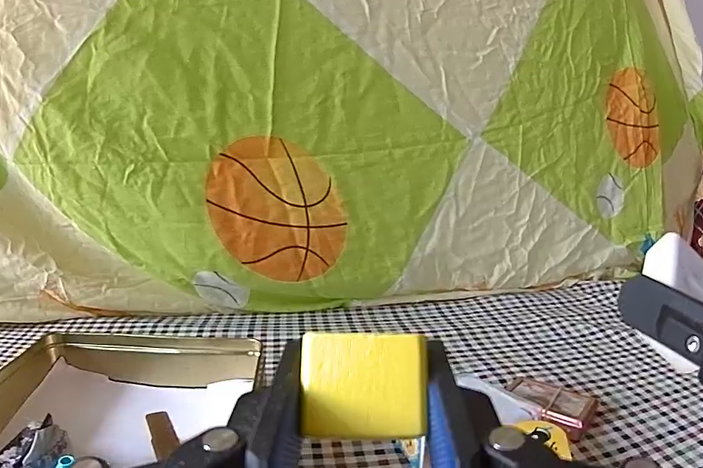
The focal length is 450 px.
(1) Which horizontal direction does the gold tray seen at [90, 353] take toward the yellow block seen at [361, 382] in this image, right or left?
Solution: right
(2) which direction in depth does the gold tray seen at [90, 353] travel to get to the yellow block seen at [361, 382]: farther from the camera or closer to it?
Solution: closer
(3) Is the width of the yellow block seen at [361, 382] small enough for fingers that open to 43 millimetres? (Y/N)
Solution: Y
